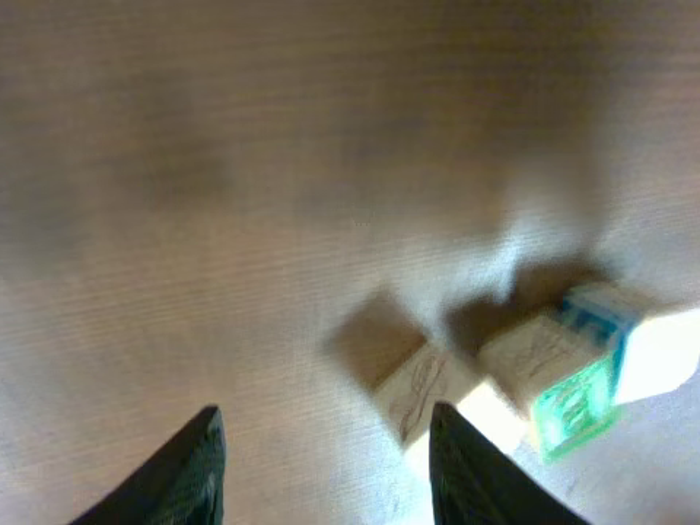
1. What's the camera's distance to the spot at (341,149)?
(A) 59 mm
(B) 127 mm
B
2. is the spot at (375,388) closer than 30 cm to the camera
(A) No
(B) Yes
B
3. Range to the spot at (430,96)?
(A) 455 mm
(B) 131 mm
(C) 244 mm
B
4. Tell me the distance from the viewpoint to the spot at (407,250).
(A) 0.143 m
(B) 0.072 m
A
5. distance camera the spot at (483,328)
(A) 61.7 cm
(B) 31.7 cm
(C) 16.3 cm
C
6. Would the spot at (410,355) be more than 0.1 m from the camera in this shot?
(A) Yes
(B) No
A
